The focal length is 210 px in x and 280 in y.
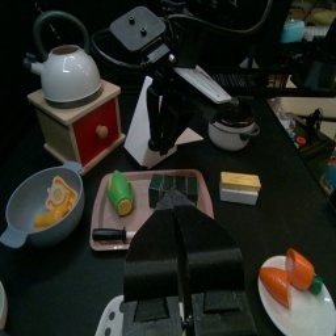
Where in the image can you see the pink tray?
(105, 210)

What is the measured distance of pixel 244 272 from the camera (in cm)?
7.3

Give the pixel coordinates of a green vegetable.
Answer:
(121,194)

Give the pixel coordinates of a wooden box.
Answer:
(79, 132)

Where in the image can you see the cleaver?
[109, 235]

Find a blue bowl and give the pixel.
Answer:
[46, 203]

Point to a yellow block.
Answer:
[239, 188]

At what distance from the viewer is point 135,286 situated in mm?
70

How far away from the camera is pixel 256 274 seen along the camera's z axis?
0.073 meters
